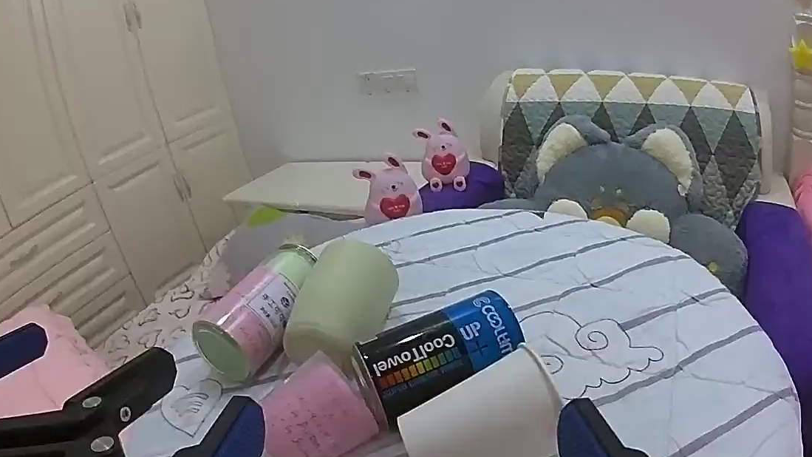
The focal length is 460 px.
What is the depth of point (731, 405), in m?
0.254
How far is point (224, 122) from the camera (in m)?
1.987
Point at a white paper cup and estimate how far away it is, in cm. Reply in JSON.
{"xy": [496, 421], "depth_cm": 23.4}
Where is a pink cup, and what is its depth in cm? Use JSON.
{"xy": [315, 418], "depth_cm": 26.7}
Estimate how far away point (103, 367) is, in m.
0.871
